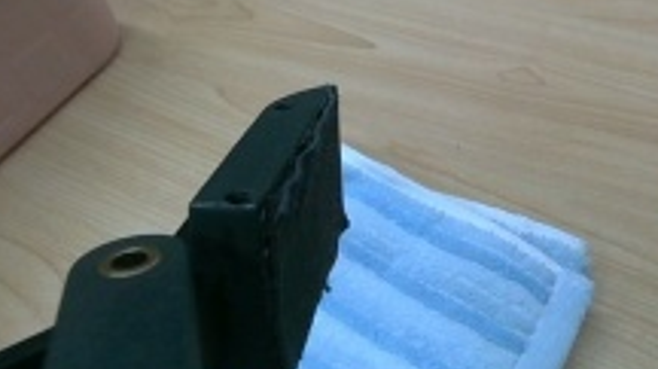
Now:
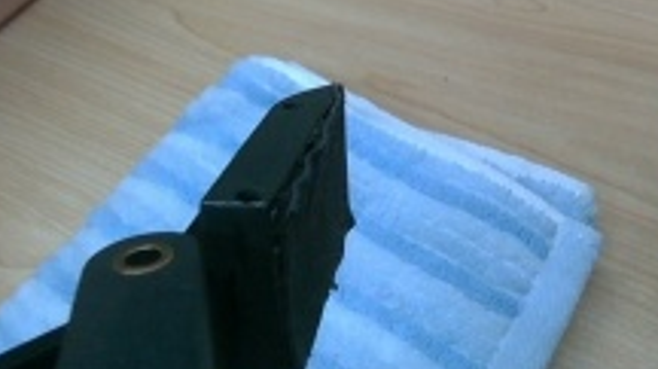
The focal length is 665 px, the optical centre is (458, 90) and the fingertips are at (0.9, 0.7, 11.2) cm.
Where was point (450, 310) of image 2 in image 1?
[468, 348]
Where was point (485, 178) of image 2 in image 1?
[494, 235]
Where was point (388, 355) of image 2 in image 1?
out of view
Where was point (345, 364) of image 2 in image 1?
out of view
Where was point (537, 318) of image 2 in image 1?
[540, 354]
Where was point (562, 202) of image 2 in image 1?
[559, 255]
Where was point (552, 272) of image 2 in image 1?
[553, 315]
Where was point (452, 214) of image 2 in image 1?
[467, 267]
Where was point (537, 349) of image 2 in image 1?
out of view
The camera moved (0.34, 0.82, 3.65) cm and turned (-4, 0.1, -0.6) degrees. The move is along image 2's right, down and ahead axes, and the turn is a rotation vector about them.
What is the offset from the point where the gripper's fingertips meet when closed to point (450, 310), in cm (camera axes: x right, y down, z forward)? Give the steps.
Same point in image 1: (468, 348)
Lens distortion: small, but the point shifts too little to triangulate reliably
Estimated depth ≈ 16.6 cm
Right of the camera = (x − centre x) × depth / focal length = (450 − 458) × 16.6 / 665 = -0.2 cm
Down from the camera = (y − centre y) × depth / focal length = (310 − 90) × 16.6 / 665 = 5.5 cm
Offset = (right, down, depth) − fingertips = (-0.2, 5.5, 16.6) − (0.9, 0.7, 11.2) = (-1.1, 4.8, 5.4) cm
Is that point where the fingertips would close? no
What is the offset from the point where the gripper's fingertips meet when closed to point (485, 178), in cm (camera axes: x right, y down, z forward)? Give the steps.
Same point in image 1: (494, 235)
Lens distortion: small
With the camera's turn undone = (494, 235) rotated by (4, -0.1, 0.6) degrees = (491, 187)
Shift in y = 187 − 178 = 9 px, too small to triangulate
Estimated depth ≈ 18.5 cm
Right of the camera = (x − centre x) × depth / focal length = (485 − 458) × 18.5 / 665 = 0.8 cm
Down from the camera = (y − centre y) × depth / focal length = (178 − 90) × 18.5 / 665 = 2.4 cm
Offset = (right, down, depth) − fingertips = (0.8, 2.4, 18.5) − (0.9, 0.7, 11.2) = (-0.1, 1.7, 7.3) cm
Is that point where the fingertips would close? no
